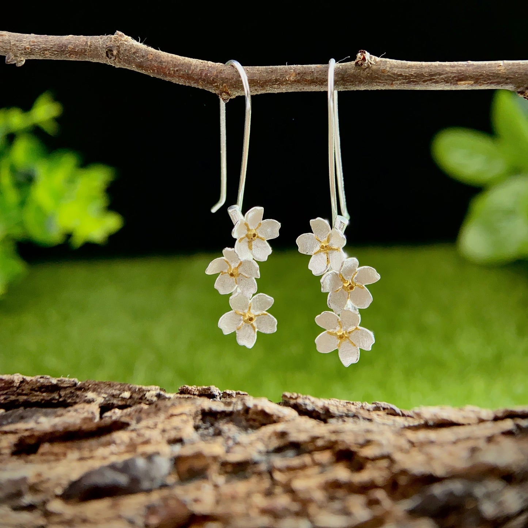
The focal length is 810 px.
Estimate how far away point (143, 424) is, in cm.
11.2
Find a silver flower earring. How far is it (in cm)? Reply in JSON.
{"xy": [337, 261], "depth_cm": 11.8}
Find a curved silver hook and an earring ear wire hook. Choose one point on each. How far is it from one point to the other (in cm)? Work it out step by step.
Curved silver hook: pixel (331, 139), depth ≈ 12.0 cm
Earring ear wire hook: pixel (335, 150), depth ≈ 12.4 cm
Gap across the image ≈ 0.2 cm
Depth gap = 12.4 - 12.0 = 0.4 cm
Straight-line distance = √(gap across the image² + depth gap²) = √(0.2² + 0.4²) = 0.4 cm
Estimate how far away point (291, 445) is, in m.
0.107
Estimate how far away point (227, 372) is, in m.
0.177
